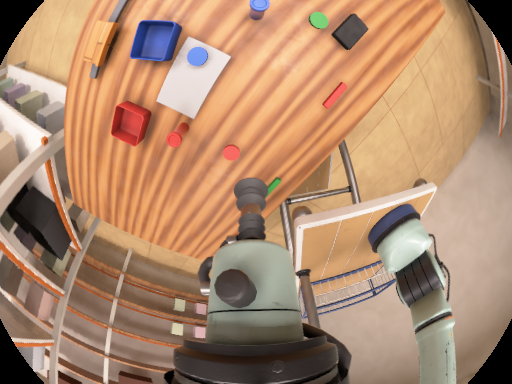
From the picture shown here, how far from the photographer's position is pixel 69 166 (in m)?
0.384

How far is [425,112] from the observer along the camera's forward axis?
100.8 centimetres

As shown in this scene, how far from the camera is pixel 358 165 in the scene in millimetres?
1422

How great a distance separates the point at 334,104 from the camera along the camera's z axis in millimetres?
366

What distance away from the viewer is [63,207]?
565 mm

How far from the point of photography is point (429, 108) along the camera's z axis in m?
0.970

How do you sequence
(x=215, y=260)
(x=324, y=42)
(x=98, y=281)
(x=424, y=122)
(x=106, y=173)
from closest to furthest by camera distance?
(x=215, y=260) < (x=324, y=42) < (x=106, y=173) < (x=424, y=122) < (x=98, y=281)

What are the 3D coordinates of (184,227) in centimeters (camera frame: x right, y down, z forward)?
(-28.4, 14.1, 63.3)

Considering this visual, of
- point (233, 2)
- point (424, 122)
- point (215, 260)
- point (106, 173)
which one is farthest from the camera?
point (424, 122)

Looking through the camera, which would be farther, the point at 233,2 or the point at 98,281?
the point at 98,281

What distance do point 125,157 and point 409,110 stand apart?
2.046 m

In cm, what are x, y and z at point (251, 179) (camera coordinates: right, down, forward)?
(-0.3, -0.8, 11.6)

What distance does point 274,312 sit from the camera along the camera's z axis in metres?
0.048

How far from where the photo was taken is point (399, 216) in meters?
0.312

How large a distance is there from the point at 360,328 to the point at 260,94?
3.631 metres

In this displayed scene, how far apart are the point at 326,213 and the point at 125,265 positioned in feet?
9.149

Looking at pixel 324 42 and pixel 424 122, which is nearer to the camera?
pixel 324 42

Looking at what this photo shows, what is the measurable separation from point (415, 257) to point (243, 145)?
522 mm

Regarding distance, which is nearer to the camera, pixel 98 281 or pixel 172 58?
pixel 172 58

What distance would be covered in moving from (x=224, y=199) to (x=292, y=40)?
1.600ft

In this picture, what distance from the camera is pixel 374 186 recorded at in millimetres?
1617

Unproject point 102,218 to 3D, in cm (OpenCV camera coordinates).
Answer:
(-72.7, 12.6, 58.0)

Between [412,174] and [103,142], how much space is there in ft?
8.936
